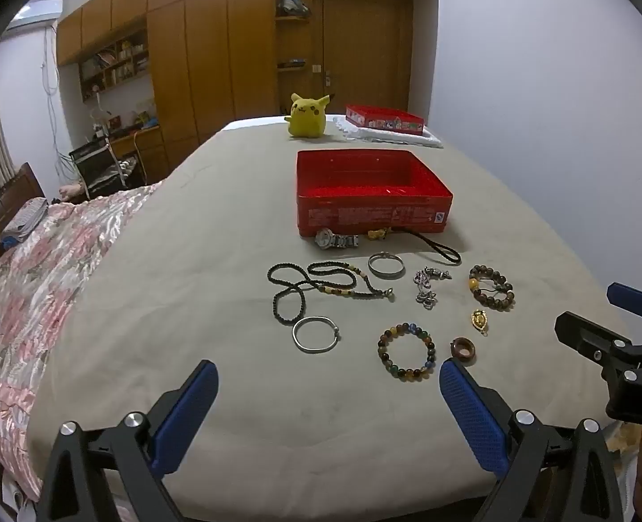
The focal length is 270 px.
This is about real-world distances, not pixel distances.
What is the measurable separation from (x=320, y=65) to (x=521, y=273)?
280.2 centimetres

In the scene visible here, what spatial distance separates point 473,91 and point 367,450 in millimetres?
2006

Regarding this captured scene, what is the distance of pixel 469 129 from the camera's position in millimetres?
1521

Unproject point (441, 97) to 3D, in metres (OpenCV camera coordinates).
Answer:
(0.975, -1.376, 1.802)

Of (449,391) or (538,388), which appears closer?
(449,391)

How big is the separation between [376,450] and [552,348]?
262mm

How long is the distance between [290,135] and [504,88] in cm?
126.1

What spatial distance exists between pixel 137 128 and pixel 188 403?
3.139 m

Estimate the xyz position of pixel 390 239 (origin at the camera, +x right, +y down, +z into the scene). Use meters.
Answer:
(0.106, -0.034, 0.411)

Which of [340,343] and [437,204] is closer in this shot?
[340,343]

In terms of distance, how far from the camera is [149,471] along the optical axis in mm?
42

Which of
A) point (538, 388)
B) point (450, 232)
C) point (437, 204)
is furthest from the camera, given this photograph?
point (450, 232)

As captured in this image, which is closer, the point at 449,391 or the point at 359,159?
the point at 449,391

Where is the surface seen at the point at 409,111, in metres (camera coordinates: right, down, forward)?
(0.947, -1.651, 2.553)

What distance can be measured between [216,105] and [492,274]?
94.50 inches

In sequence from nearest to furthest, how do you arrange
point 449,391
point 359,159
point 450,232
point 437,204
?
point 449,391
point 437,204
point 450,232
point 359,159

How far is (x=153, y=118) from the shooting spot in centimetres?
208.6

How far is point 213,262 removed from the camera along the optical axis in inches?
14.85

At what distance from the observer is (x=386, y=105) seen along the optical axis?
2.594 metres

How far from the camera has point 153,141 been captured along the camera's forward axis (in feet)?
6.734

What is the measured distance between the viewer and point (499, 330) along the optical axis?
0.895ft

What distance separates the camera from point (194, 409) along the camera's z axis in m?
0.081

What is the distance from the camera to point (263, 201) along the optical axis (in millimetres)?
513
